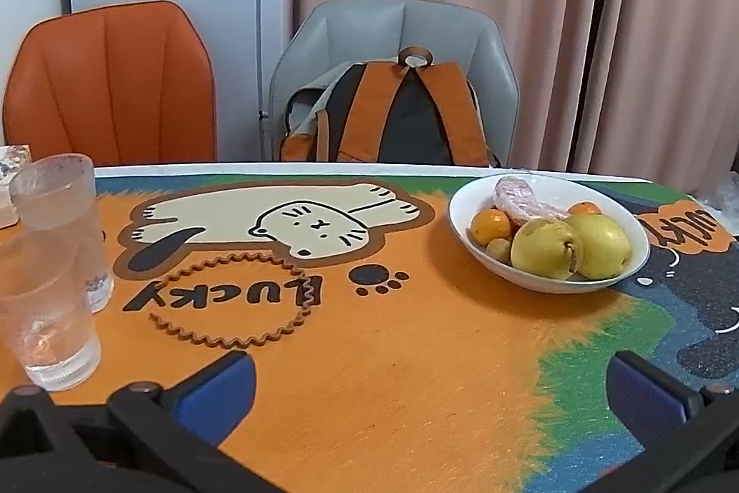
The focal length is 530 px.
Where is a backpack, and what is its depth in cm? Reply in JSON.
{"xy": [393, 111], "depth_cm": 92.5}
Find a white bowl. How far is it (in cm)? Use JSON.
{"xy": [556, 192], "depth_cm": 60.8}
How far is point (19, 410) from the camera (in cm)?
7.0
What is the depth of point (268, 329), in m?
0.419
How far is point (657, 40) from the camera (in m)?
1.731
